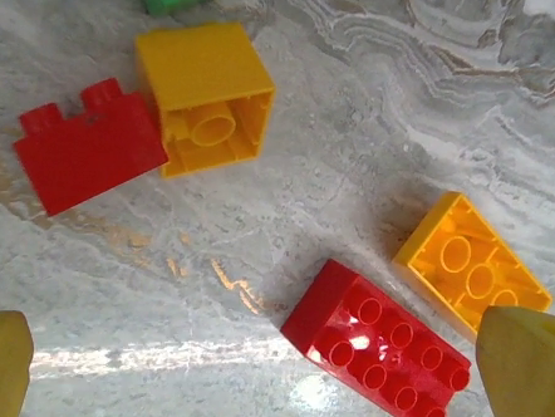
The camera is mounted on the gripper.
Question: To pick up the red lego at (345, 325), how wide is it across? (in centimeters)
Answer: I'd say 3.1 centimeters.

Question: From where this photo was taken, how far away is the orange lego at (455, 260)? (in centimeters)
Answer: Roughly 17.1 centimeters from the viewpoint.

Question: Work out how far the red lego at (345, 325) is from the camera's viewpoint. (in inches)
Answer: About 6.3 inches.

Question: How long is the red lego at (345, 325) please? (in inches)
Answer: Around 2.6 inches long.

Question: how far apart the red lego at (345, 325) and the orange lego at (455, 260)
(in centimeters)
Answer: 4.6 centimeters

